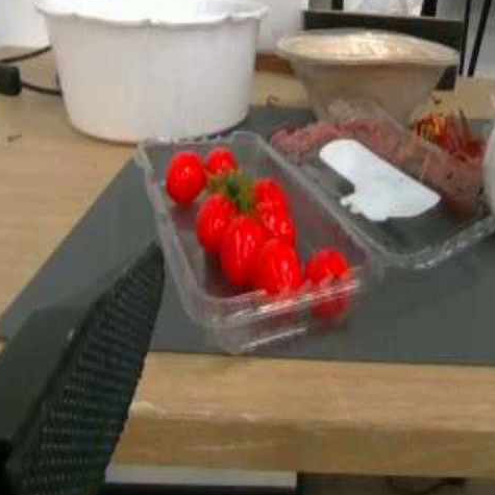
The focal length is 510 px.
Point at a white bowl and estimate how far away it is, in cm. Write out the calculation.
Position in the image: (156, 65)
Edge pixels: (57, 69), (254, 62)
Apparent size = sqrt((254 - 57)^2 + (69 - 62)^2) = 197 px
Real size ≈ 17.7 cm
Distance from the camera = focal length * real size / apparent size = 510 * 17.7 / 197 = 45.8 cm
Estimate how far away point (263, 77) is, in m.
0.721
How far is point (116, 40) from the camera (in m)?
0.417
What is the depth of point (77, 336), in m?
0.088
